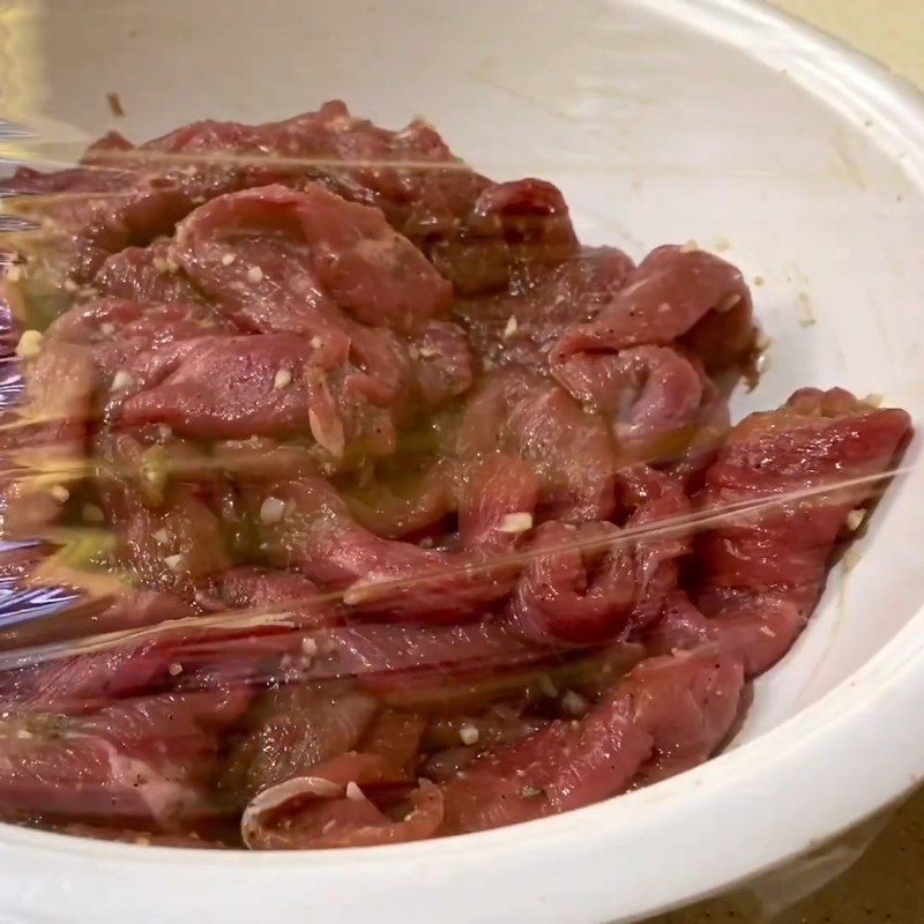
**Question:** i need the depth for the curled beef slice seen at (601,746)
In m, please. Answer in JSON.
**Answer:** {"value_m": 0.342}

